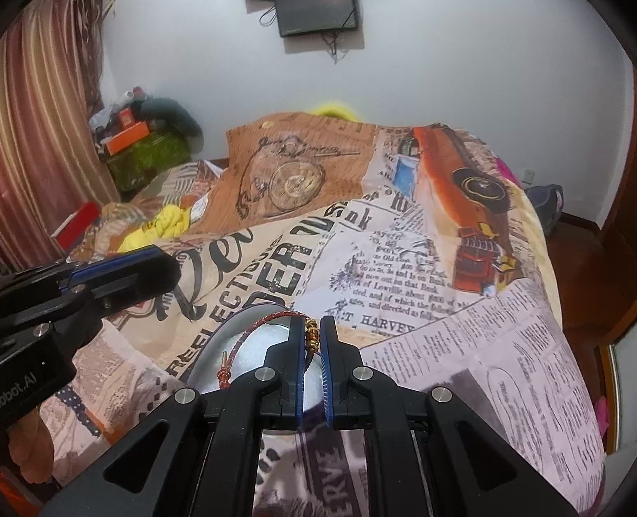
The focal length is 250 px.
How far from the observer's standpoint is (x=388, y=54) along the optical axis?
91.8 cm

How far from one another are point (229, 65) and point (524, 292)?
162.6 centimetres

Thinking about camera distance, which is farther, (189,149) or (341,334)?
(189,149)

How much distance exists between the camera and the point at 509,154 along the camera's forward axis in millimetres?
1064

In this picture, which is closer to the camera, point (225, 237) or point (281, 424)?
point (281, 424)

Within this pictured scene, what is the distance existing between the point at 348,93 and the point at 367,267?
4.053 feet

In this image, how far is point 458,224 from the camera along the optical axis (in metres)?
0.426

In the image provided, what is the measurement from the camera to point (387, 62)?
952 mm

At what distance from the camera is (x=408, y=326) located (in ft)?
0.679

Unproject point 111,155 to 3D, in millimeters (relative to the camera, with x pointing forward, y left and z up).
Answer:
(1103, 1286, 657)

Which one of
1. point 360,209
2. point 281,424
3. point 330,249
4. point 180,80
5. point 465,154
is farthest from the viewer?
point 180,80

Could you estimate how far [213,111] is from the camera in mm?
1322

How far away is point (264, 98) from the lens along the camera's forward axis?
1228mm

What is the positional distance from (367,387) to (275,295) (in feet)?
0.633

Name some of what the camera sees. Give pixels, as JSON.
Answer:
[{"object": "red cord bracelet", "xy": [312, 336]}]

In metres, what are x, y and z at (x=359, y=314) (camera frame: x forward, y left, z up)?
(0.223, -0.037, -0.050)

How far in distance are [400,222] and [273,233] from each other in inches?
7.17

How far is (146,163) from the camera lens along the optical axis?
3.917 ft
